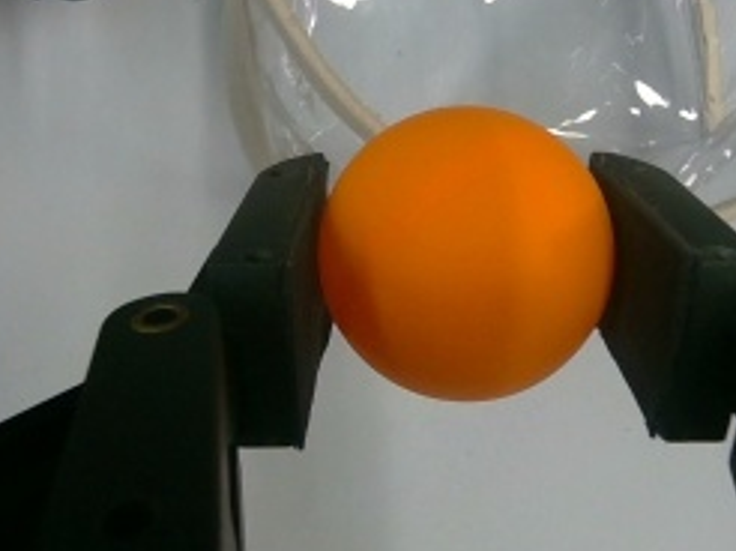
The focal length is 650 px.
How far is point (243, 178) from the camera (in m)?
0.34
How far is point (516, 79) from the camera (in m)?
0.34
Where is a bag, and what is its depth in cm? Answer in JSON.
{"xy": [701, 10], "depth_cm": 34.1}
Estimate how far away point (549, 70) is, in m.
0.34
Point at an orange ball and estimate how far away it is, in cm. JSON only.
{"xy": [468, 250], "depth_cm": 8.7}
